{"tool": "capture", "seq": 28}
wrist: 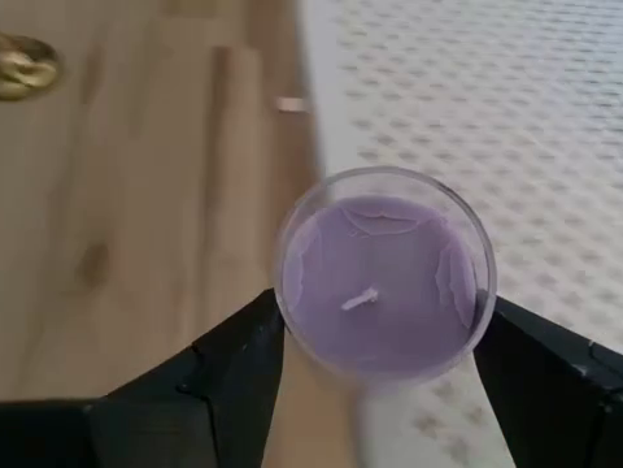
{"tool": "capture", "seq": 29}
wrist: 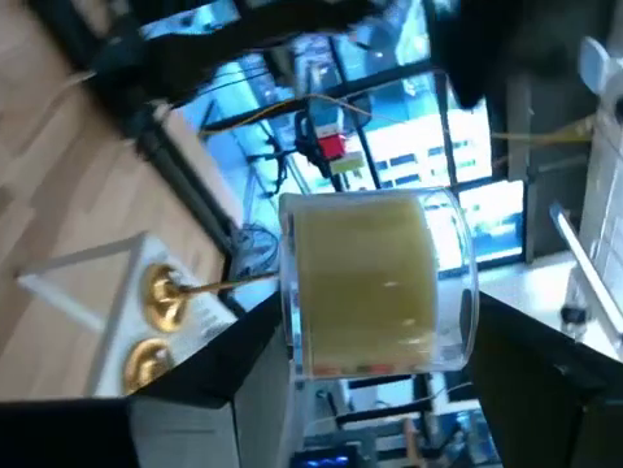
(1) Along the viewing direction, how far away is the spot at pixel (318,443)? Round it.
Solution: approx. 316 cm
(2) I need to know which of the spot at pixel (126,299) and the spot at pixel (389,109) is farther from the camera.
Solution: the spot at pixel (389,109)
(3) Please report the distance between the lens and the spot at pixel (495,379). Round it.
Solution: approx. 8 cm
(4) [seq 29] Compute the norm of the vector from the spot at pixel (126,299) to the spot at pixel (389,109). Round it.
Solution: approx. 407 cm
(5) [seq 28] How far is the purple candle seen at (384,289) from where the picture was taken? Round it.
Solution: approx. 10 cm
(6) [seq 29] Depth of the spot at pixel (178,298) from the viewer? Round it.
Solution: approx. 41 cm
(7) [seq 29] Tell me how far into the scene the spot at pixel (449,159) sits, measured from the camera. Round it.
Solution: approx. 450 cm
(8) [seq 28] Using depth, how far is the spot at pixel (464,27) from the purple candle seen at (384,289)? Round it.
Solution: approx. 17 cm
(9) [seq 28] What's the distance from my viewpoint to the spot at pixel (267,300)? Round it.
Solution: approx. 10 cm
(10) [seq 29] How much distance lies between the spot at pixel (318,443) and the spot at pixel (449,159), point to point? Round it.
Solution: approx. 310 cm
